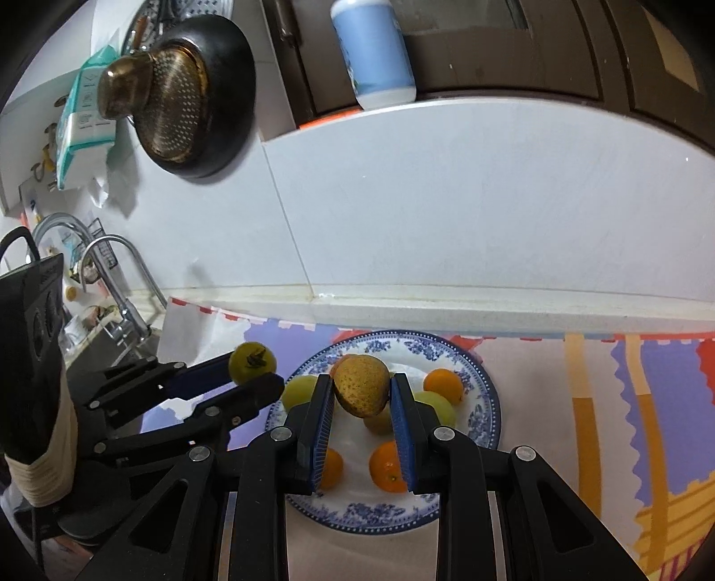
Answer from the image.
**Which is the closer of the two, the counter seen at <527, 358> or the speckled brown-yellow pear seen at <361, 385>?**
speckled brown-yellow pear

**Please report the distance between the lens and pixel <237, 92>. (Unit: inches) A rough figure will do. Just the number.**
7

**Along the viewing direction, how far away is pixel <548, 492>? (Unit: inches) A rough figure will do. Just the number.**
2

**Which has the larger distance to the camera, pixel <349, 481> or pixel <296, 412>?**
pixel <349, 481>

